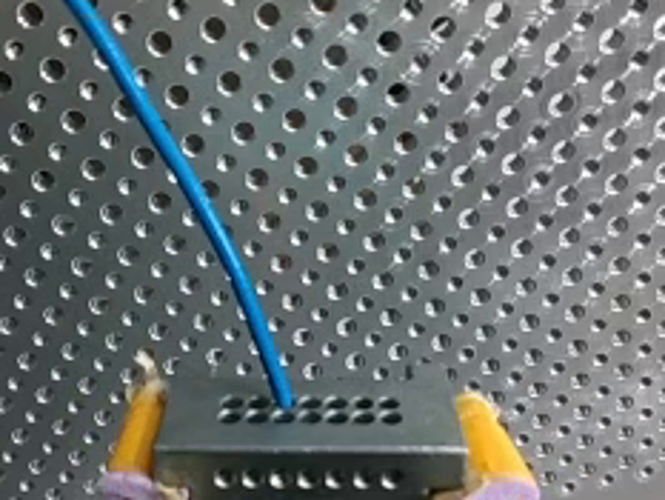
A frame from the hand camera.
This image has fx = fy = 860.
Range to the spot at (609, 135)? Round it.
Roughly 35cm

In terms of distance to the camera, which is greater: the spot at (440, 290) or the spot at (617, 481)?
The spot at (617, 481)

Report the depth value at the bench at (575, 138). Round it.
Roughly 34cm

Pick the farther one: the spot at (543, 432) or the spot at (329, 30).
The spot at (543, 432)

